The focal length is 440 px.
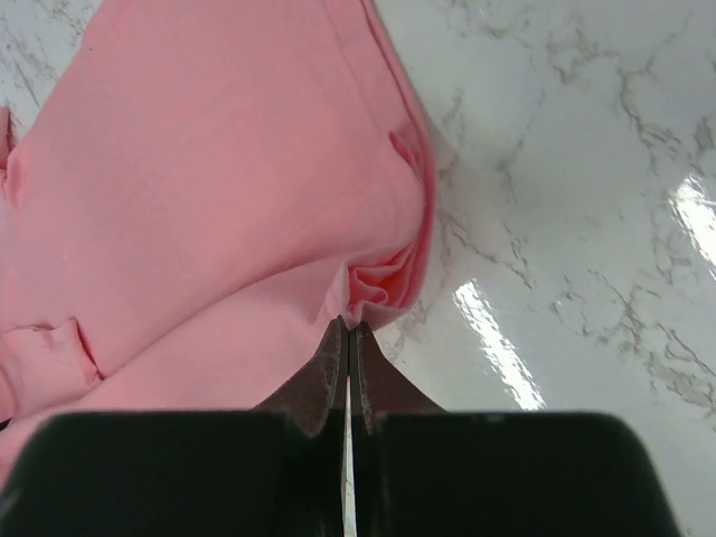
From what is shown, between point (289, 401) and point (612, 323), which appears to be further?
point (612, 323)

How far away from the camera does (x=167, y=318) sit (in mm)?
341

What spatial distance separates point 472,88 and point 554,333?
0.114 metres

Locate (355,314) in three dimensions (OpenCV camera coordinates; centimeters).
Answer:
(0.0, 1.6, 15.0)

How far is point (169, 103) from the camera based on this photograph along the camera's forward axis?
11.24 inches

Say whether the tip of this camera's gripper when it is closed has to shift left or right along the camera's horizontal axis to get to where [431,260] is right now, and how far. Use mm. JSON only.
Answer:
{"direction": "right", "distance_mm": 39}

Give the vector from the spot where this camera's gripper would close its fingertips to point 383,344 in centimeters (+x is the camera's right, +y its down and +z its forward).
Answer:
(1.7, 2.1, 9.6)

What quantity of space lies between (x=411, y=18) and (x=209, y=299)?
0.713ft

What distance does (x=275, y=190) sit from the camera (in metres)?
0.256

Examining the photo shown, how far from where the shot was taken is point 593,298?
183mm

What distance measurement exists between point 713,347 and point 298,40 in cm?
23.0

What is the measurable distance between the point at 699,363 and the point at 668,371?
11 millimetres

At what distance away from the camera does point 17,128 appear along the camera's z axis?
40.7 cm

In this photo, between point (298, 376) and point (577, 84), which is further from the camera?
point (577, 84)

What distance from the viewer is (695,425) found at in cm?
17.4

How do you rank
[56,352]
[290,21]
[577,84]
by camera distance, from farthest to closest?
[56,352] > [290,21] > [577,84]

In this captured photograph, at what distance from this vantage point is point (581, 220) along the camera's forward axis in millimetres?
179

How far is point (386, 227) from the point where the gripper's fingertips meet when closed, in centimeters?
8.5

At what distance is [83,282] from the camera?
40.1cm

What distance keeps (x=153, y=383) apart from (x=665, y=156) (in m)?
0.371

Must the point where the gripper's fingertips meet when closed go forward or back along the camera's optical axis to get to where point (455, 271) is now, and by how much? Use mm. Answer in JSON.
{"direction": "forward", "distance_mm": 64}

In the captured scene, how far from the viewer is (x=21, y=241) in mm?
443

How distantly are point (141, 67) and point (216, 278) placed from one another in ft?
0.491

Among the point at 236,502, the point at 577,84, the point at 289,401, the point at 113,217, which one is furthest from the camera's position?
the point at 113,217

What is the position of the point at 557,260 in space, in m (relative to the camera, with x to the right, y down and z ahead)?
(0.087, -0.004, 0.187)

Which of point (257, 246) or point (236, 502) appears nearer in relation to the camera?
point (236, 502)

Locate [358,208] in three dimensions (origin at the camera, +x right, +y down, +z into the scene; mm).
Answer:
(1, -32, 228)
